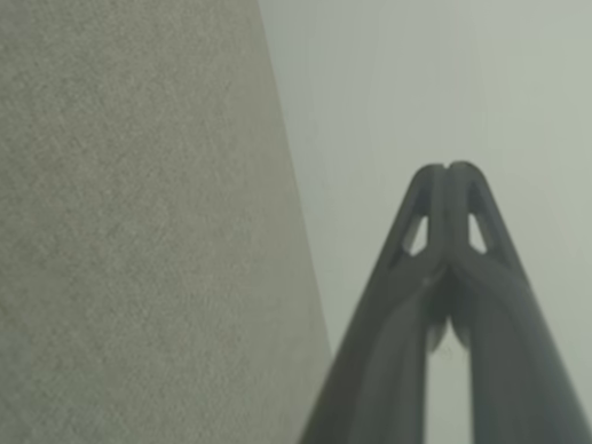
Query: So how far away from us is point (203, 62) in this picture?
A. 448 millimeters
B. 290 millimeters
Result: B.
Query: So how far away from us is point (388, 177) in this picture?
A. 727 millimeters
B. 169 millimeters
C. 350 millimeters
Result: A.
Query: So how far away from us is point (399, 161) in this picture?
A. 706 millimeters
B. 455 millimeters
Result: A.
